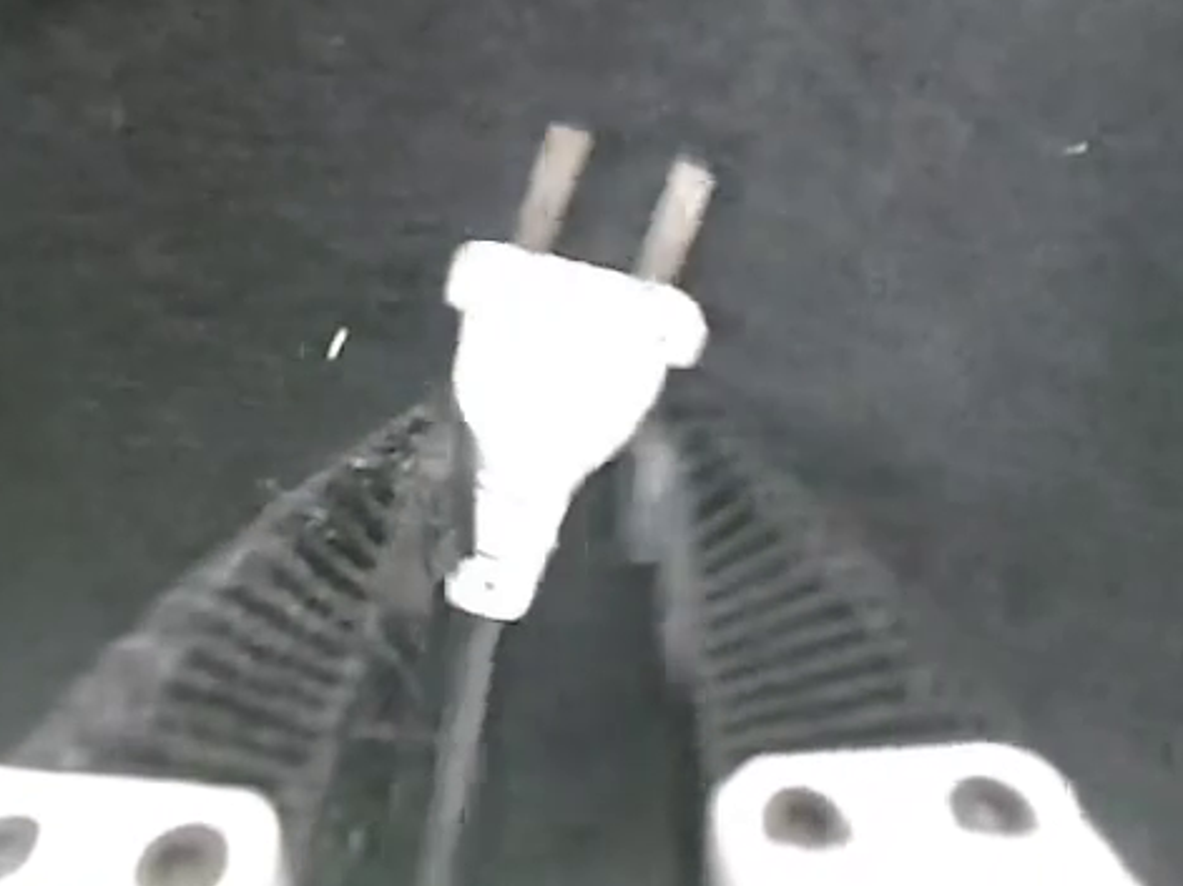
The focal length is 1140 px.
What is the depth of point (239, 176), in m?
0.12
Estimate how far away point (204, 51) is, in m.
0.11
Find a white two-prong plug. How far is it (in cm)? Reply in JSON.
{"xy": [571, 345], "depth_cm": 11.3}
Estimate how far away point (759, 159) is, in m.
0.12
